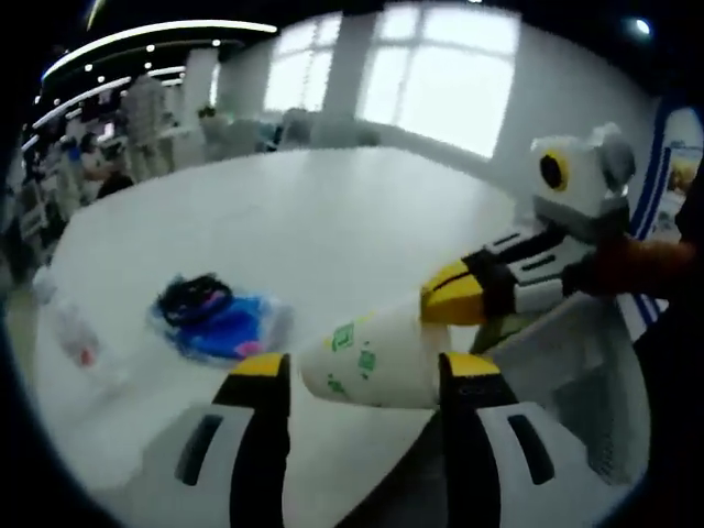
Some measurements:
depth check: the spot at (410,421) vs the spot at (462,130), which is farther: the spot at (462,130)
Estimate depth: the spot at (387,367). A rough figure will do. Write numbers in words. eleven centimetres
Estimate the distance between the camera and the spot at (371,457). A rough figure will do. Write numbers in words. eighteen centimetres
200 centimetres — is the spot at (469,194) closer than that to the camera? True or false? true
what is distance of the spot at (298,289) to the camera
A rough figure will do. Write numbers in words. thirty-seven centimetres
